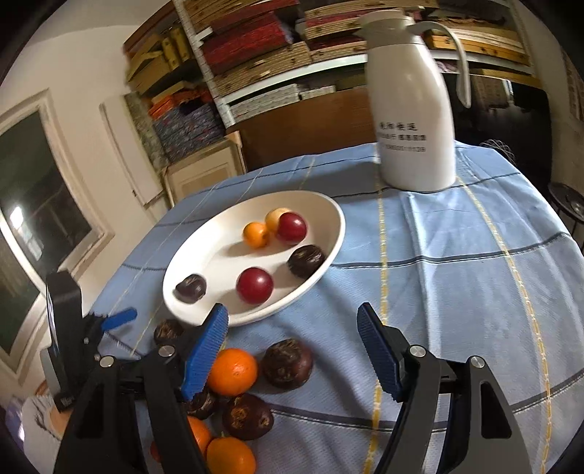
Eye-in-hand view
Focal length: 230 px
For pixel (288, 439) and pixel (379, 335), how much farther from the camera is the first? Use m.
The gap is 0.038 m.
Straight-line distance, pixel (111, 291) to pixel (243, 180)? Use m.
They're about 0.455 m apart.
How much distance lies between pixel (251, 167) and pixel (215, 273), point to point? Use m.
It's about 1.024 m.
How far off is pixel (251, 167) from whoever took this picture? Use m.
The depth is 1.189 m.
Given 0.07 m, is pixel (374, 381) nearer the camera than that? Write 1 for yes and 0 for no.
0
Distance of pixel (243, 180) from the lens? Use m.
Close to 0.598 m.
